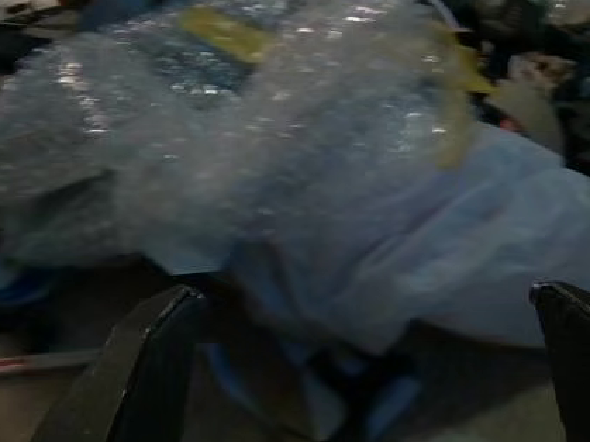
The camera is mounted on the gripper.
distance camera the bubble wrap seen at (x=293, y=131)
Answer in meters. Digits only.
0.190
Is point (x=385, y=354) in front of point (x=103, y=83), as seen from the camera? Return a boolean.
false
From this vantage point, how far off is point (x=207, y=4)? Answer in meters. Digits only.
0.237
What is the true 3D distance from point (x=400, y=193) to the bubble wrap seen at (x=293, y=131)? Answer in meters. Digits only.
0.041
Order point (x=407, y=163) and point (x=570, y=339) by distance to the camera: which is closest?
point (x=570, y=339)
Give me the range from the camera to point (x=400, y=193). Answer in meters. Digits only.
0.193
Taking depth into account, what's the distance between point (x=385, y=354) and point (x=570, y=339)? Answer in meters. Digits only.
0.144
